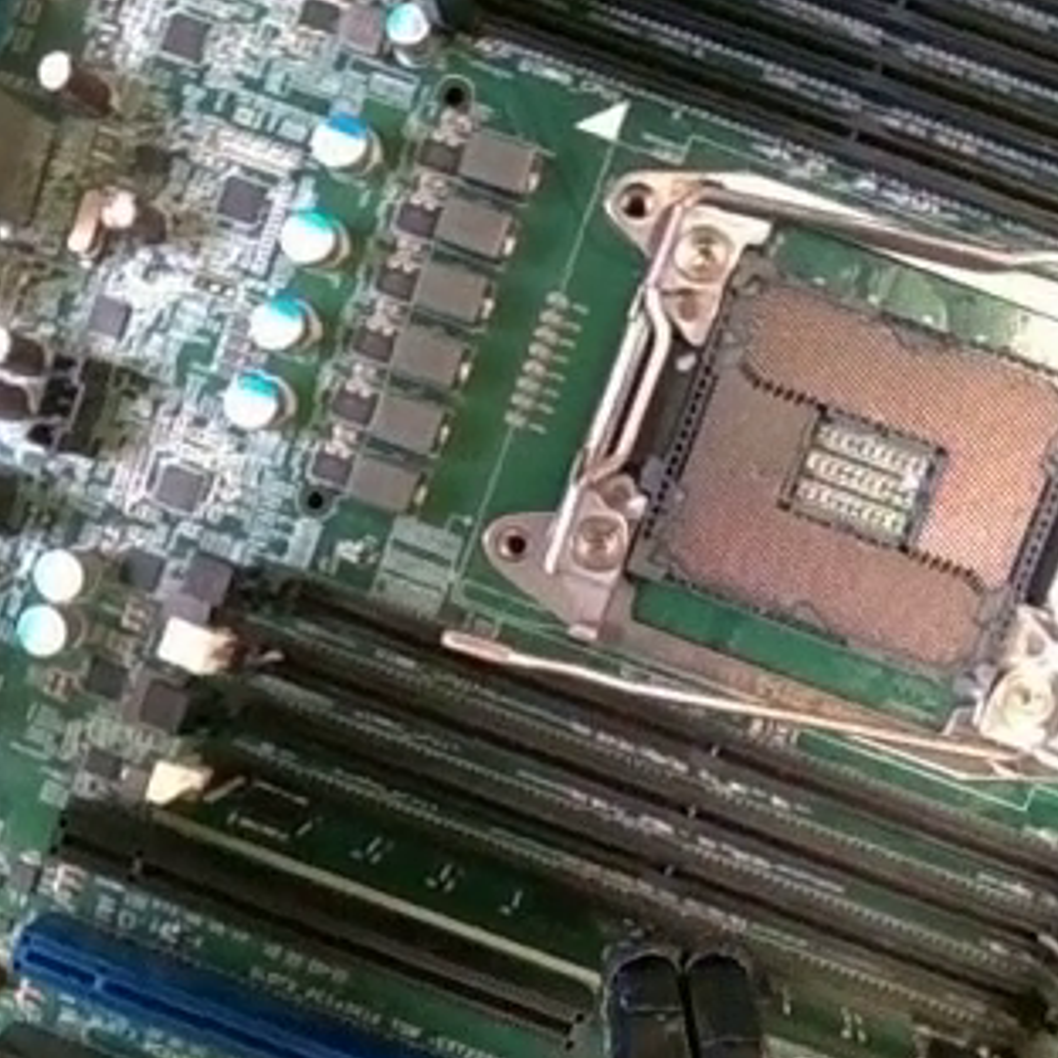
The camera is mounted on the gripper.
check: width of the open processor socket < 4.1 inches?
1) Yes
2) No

1

